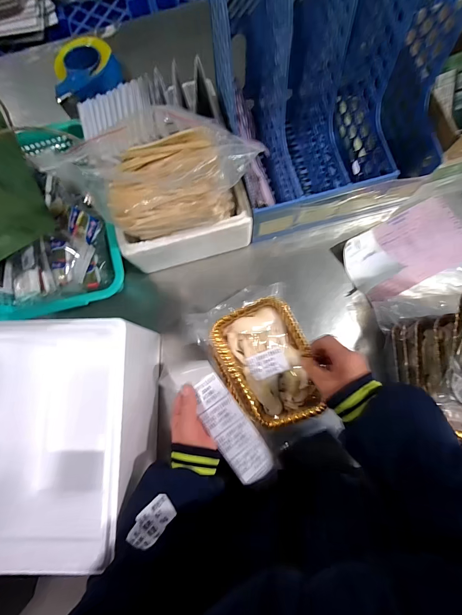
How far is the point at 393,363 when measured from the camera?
0.511 m

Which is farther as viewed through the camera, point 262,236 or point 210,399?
point 262,236

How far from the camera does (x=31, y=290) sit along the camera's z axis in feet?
1.703

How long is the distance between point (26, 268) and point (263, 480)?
54.8 cm

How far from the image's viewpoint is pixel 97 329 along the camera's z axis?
414mm

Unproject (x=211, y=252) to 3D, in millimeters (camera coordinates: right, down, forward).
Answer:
(-38, -109, 572)

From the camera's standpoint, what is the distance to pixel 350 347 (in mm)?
539

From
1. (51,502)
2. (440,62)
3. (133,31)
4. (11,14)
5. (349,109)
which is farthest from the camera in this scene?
(11,14)

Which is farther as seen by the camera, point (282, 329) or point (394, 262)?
point (394, 262)

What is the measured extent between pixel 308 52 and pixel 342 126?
0.503ft

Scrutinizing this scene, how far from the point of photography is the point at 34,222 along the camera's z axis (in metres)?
0.457

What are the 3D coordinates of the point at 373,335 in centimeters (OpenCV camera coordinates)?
(26.7, 5.2, 54.4)

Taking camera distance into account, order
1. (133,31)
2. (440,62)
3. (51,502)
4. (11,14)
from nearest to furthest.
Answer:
(440,62)
(51,502)
(133,31)
(11,14)

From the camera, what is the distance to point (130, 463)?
15.27 inches

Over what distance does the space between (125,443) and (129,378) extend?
0.082 m

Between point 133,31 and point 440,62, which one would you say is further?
point 133,31

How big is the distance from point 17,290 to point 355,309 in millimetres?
634

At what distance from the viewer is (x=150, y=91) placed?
1.531 ft

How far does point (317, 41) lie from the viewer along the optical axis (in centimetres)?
44.5

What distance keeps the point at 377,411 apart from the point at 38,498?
1.757 ft

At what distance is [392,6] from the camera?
0.389 metres

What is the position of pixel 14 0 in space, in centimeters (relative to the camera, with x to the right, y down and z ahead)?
(-99.0, -140.6, 132.5)

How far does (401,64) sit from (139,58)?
663 mm
